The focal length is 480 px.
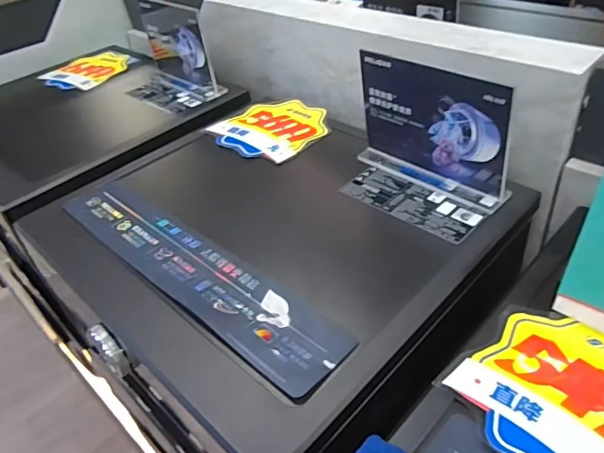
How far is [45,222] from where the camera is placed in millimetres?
744

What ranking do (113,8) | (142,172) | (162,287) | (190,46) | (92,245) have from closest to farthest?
(162,287) < (92,245) < (142,172) < (190,46) < (113,8)

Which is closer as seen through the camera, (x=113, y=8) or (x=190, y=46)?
(x=190, y=46)

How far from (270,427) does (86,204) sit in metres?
0.473

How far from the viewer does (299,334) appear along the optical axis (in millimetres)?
522

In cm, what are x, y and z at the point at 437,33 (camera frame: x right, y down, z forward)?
(22.0, -31.2, 76.2)

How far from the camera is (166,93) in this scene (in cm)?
108.5

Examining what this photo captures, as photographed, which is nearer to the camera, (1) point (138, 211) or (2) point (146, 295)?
(2) point (146, 295)

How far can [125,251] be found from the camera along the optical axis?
25.88 inches

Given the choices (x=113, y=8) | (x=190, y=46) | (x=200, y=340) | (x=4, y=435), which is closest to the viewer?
(x=200, y=340)

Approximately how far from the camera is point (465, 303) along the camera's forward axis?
642mm

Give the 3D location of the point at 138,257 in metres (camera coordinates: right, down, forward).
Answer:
(-0.212, 0.041, 0.647)

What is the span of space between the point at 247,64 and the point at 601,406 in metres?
0.961

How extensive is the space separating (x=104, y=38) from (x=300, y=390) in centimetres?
133.9

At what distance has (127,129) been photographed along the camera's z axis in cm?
116.3

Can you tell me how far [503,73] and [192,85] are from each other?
0.673 metres

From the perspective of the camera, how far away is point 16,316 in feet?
6.997

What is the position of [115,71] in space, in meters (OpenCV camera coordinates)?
(-0.457, -0.383, 1.222)

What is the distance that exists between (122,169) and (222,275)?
0.358 meters

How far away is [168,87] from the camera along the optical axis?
111.4 cm

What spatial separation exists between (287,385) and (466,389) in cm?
17.1

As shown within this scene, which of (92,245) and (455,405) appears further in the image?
(92,245)

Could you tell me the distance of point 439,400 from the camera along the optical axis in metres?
0.432
